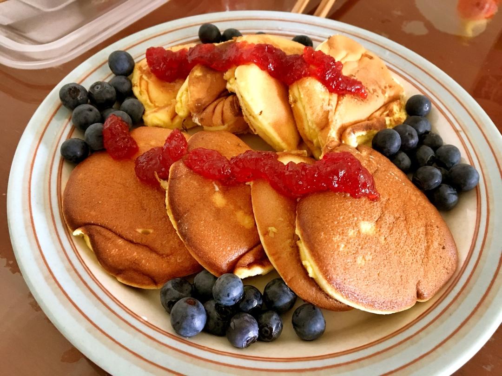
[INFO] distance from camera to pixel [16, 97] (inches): 12.3
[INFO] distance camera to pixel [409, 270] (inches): 8.7
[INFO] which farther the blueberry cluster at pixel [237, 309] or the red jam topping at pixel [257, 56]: red jam topping
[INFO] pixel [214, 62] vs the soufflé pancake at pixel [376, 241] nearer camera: soufflé pancake at pixel [376, 241]
